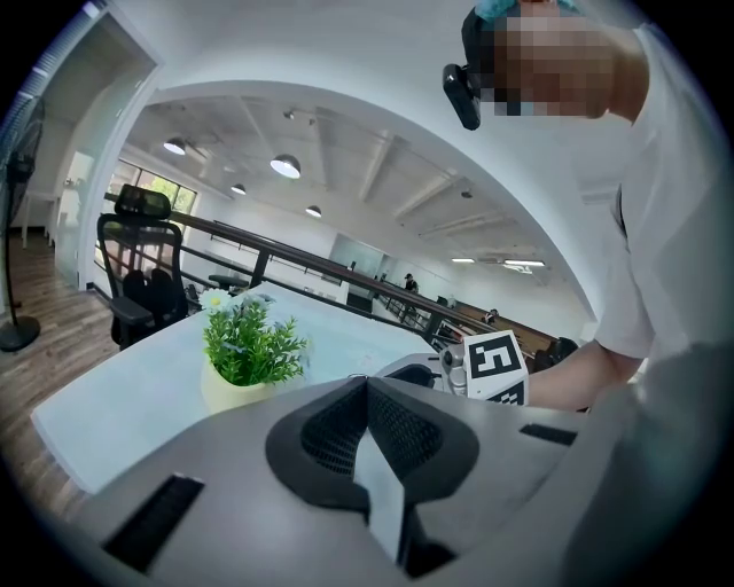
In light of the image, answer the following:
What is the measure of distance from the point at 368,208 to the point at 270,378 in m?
6.405

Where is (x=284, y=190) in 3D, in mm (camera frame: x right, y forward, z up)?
(-2960, 5387, 3701)

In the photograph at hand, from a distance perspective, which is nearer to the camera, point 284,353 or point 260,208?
point 284,353

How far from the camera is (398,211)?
220.16 inches

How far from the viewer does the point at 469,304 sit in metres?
5.951

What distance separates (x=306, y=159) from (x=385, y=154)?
2.538m

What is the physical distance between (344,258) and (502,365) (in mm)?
6452

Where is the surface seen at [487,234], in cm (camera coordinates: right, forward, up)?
(346.3, 423.6, 168.4)

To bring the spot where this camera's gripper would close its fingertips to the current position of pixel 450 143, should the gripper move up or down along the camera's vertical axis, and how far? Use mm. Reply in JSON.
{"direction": "up", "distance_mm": 1152}

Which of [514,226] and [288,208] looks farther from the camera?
[288,208]

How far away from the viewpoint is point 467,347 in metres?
0.192

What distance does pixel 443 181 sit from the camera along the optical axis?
3.262m

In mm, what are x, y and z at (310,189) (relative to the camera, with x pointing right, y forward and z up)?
(-2016, 5461, 3681)

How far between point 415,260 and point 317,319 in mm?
6061

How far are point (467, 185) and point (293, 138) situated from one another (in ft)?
13.671

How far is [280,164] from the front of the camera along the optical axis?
2.182 metres

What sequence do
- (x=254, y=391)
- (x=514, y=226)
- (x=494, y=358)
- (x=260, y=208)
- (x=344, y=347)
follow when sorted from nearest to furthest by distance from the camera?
(x=494, y=358) → (x=254, y=391) → (x=344, y=347) → (x=514, y=226) → (x=260, y=208)

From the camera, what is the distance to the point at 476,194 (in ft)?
9.903

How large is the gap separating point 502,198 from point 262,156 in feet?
20.538

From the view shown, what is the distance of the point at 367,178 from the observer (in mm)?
4477

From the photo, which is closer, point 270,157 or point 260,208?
point 270,157

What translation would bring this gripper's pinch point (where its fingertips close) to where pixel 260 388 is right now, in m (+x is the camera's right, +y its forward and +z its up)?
(-0.152, 0.086, -0.076)

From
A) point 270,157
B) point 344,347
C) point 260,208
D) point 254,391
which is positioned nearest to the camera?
point 254,391

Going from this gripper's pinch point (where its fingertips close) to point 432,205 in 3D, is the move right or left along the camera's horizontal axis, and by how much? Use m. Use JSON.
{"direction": "right", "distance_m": 1.836}

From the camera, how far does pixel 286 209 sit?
5.641 metres

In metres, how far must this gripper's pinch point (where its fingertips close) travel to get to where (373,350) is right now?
0.562

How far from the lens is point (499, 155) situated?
1.034 meters
